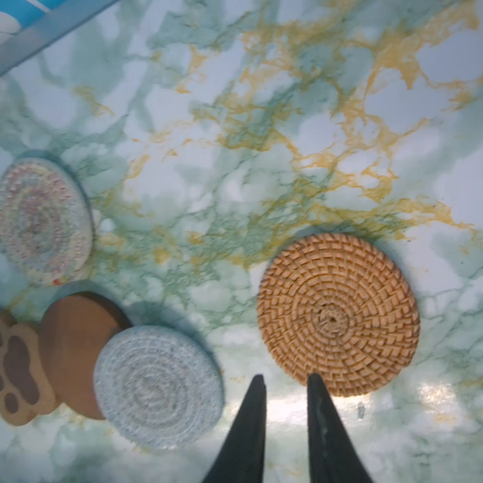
Approach-axis distance from fingertips to the grey-blue coaster at pixel (157, 378), please. I need it in centimeters. Roughly is fine. Format: JSON
Answer: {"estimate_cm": 8}
Tell me if the tool tip is pointed at the rattan coaster at pixel (337, 302) with no more than 3 centimeters of miss. Format: JSON
Answer: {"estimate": false}
Which way to the grey-blue coaster at pixel (157, 378) from the tool tip, left or right? Format: JSON
Answer: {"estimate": "left"}
